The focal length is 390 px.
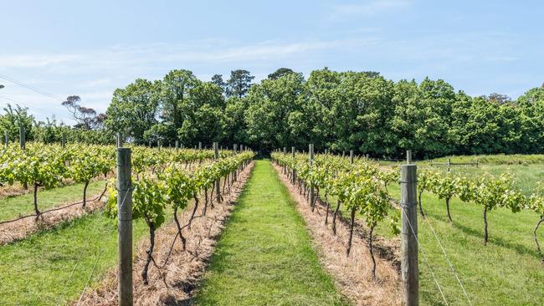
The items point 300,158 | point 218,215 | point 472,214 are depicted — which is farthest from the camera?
point 300,158

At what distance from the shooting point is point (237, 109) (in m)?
61.2

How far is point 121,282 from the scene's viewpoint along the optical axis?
16.3ft

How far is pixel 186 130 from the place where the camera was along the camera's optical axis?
55656 millimetres

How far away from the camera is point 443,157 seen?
50469 mm

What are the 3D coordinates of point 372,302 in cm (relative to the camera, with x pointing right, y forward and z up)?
(168, 649, -249)

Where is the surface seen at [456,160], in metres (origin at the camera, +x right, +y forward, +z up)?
(21.79, 45.94, -0.84)

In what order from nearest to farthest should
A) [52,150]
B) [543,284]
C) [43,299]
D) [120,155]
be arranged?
[120,155] < [43,299] < [543,284] < [52,150]

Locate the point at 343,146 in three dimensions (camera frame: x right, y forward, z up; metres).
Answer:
(9.63, 52.34, 0.84)

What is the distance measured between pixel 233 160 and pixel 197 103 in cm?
4072

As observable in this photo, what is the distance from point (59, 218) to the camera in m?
10.8

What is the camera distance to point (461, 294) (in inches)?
290

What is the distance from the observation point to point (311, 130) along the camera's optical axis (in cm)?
5512

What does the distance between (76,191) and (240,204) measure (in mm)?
6759

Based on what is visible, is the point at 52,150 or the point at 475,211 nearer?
the point at 475,211

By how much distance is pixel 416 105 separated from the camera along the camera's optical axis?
5200 cm

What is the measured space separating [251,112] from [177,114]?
11091 mm

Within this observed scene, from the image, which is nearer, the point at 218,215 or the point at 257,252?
the point at 257,252

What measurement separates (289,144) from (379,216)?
49.6 m

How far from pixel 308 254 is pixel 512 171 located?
2763 cm

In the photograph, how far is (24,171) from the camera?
33.2 feet

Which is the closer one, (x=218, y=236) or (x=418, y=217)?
(x=218, y=236)

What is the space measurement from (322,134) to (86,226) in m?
46.1
